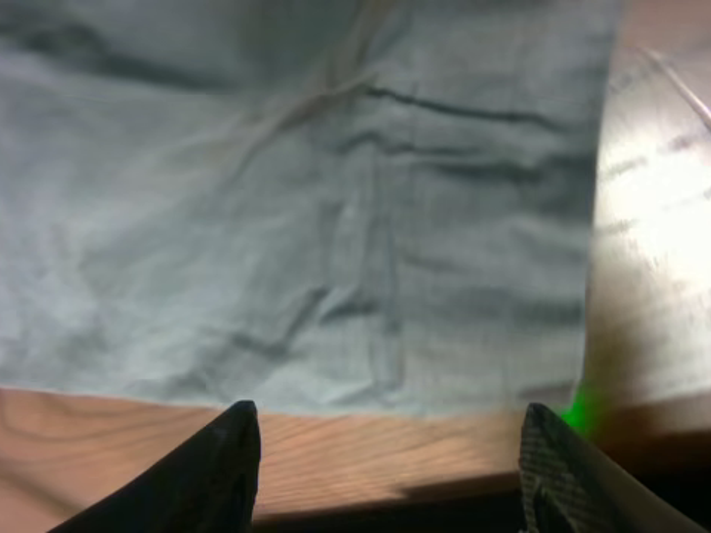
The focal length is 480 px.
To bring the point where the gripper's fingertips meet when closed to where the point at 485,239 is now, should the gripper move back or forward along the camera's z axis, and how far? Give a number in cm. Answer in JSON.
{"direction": "forward", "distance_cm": 3.6}

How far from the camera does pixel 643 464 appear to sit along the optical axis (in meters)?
0.18

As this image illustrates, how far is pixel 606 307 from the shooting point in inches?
5.43

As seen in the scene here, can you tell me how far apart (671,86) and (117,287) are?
0.20 meters

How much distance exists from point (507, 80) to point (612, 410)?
12.9cm

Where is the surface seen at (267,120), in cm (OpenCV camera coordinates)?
(-2.2, -3.8, 12.6)

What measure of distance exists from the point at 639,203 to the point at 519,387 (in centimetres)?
8.1

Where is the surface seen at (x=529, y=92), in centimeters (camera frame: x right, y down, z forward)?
(3.8, -3.8, 10.3)

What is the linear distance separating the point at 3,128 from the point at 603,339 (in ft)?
0.66

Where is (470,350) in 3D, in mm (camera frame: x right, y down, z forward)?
(39, 28, 160)

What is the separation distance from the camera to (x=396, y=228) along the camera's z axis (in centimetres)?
13.7

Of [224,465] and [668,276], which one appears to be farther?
[668,276]

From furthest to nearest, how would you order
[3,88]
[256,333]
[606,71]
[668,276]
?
[256,333] → [3,88] → [668,276] → [606,71]

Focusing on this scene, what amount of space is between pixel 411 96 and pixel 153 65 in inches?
2.60

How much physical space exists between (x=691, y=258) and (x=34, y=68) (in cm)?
18.4

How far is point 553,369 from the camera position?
159 millimetres

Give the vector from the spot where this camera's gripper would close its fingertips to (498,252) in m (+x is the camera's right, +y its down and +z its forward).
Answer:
(0.033, -0.038, 0.038)

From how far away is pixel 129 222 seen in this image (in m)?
0.17

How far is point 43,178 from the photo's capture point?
0.17 m

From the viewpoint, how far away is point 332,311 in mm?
164

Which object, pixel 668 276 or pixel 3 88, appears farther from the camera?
pixel 3 88

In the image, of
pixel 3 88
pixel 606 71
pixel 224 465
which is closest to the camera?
pixel 224 465

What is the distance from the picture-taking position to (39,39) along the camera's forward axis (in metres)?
0.13

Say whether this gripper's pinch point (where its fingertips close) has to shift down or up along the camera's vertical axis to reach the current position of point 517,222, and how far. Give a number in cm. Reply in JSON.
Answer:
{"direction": "up", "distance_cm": 4.6}

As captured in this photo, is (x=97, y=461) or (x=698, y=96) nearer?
(x=698, y=96)

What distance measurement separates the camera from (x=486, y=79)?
104 millimetres

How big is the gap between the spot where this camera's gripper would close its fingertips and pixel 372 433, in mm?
139
